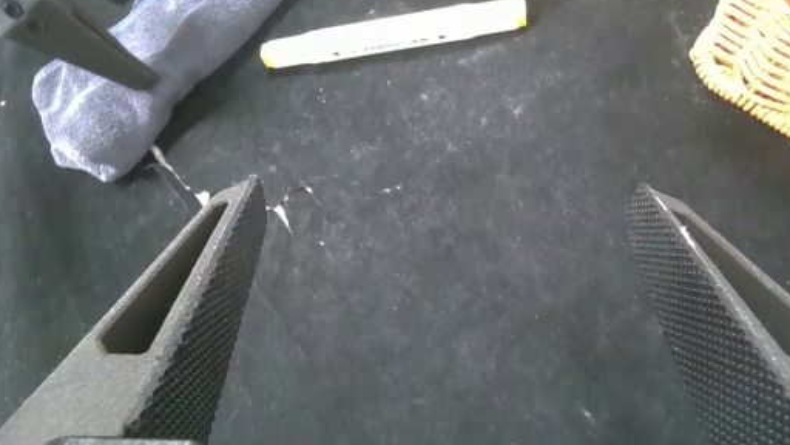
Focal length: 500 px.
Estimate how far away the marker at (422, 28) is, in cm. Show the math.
Physical size ≈ 15.4 cm
Edge pixels: (261, 57), (525, 11)
Size in pixels = sqrt((525 - 261)^2 + (57 - 11)^2) = 268 px
Distance from the camera = focal length * physical size / size in pixels = 500 * 15.4 / 268 = 28.7 cm
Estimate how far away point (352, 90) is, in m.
0.283
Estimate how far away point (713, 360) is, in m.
0.092
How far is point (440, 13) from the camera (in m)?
0.275
